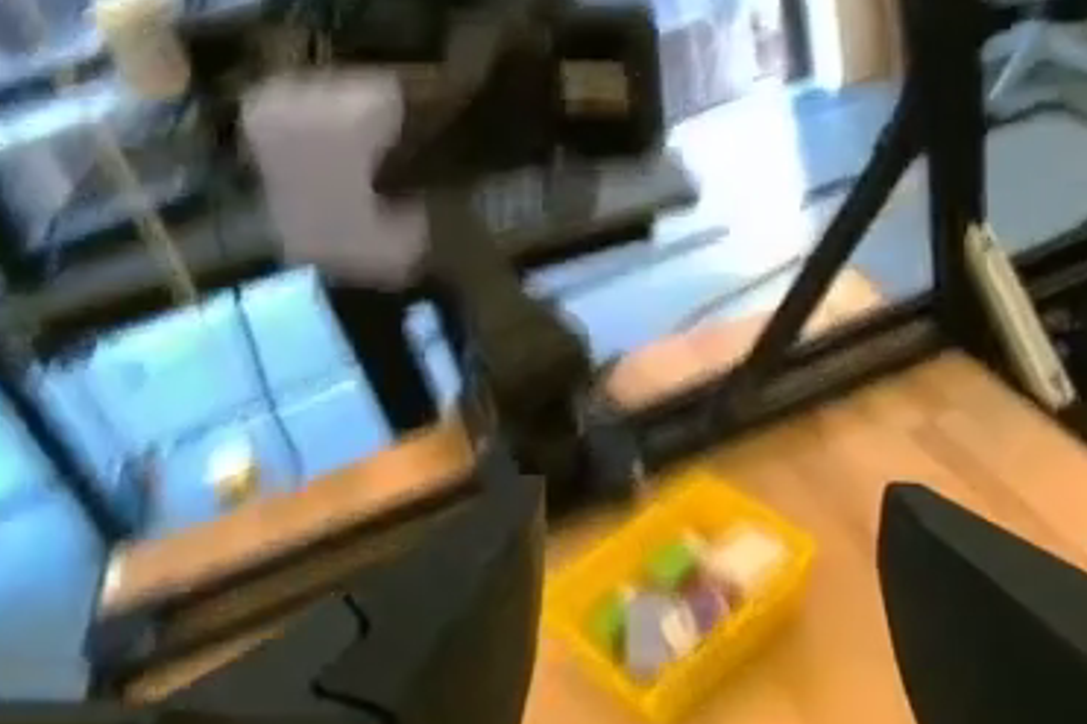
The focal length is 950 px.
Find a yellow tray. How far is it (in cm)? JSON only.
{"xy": [701, 508], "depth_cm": 65.4}
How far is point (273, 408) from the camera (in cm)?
259.8
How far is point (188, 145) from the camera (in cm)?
122.2
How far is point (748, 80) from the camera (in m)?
3.764
